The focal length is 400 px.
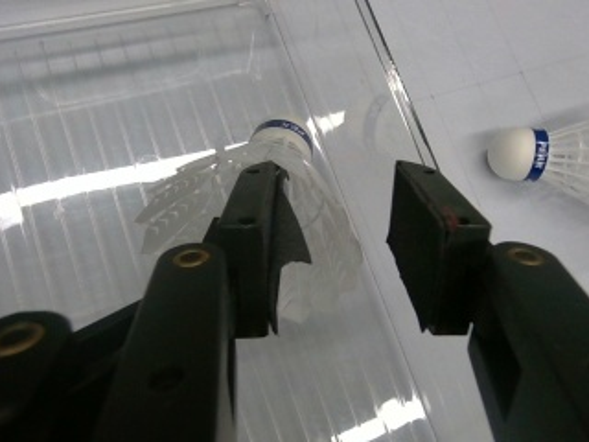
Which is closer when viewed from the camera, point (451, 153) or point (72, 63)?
point (72, 63)

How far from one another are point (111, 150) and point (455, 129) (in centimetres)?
16.4

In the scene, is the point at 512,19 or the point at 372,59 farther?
the point at 512,19

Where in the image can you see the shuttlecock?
(286, 137)

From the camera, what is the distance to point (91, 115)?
173 mm

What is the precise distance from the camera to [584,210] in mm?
203

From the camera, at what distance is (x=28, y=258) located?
0.517 feet

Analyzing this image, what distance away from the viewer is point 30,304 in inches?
6.07

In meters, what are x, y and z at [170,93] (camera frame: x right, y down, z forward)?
(-0.055, -0.057, 0.180)

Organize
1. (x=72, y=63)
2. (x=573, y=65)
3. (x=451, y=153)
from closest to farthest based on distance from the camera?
1. (x=72, y=63)
2. (x=451, y=153)
3. (x=573, y=65)

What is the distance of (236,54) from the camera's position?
0.622ft

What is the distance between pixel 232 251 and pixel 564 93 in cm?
23.1

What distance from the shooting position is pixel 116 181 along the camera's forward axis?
0.169m

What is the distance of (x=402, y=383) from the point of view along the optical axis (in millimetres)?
169

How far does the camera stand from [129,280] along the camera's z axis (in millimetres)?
161

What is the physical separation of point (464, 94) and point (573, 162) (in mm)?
64

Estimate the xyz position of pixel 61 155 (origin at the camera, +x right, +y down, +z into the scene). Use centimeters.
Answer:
(-9.5, -2.7, 16.7)

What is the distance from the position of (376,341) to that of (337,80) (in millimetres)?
126
